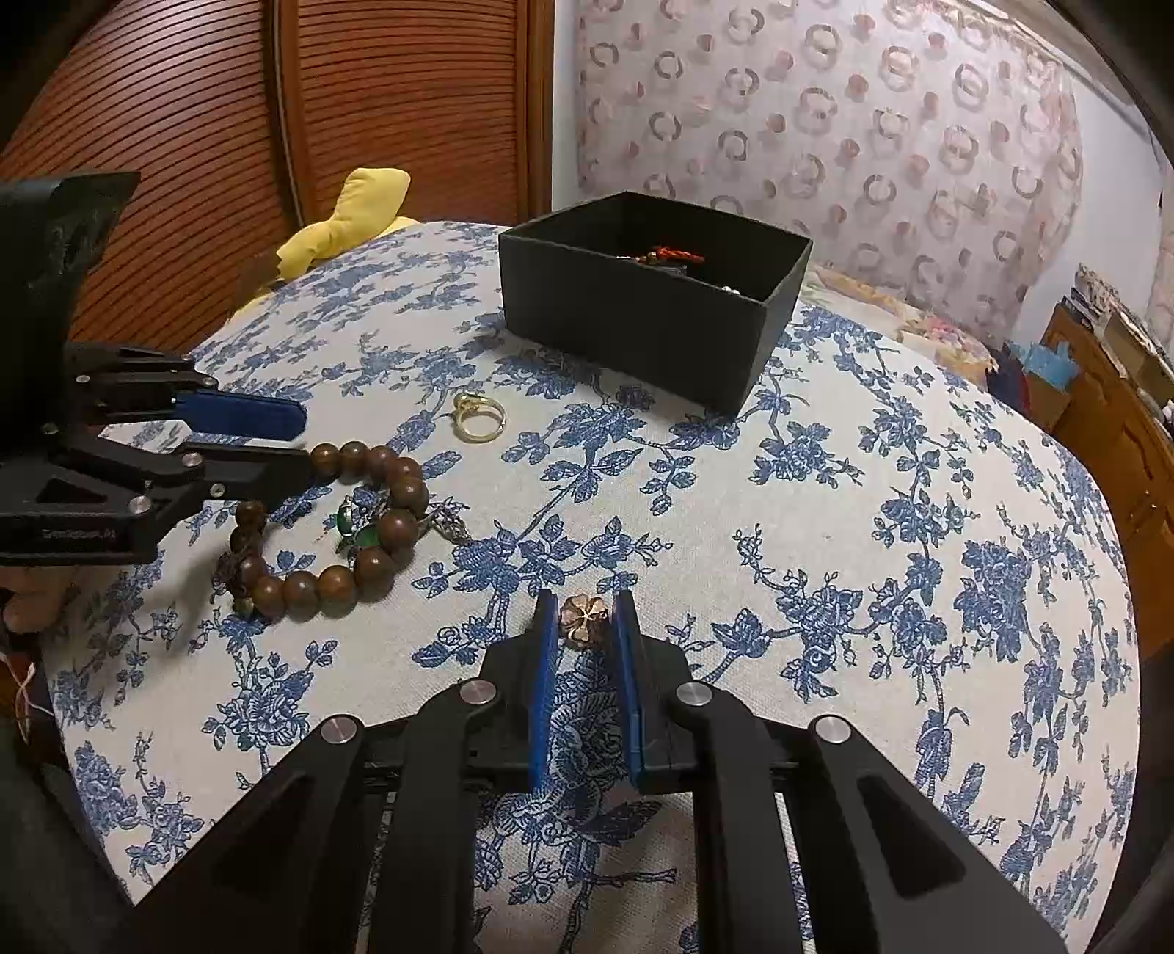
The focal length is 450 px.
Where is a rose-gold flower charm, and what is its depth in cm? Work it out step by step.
Pixel: (585, 614)
Edges: (583, 594), (583, 649)
Apparent size = 649 - 594 = 55 px
Real size ≈ 1.6 cm
Distance = focal length * real size / apparent size = 450 * 1.6 / 55 = 13.1 cm
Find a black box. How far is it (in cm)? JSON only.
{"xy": [695, 339], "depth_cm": 17.0}
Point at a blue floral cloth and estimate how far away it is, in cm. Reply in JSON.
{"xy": [878, 548], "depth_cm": 14.5}
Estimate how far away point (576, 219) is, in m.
0.22
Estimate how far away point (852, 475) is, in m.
0.17
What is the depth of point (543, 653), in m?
0.09
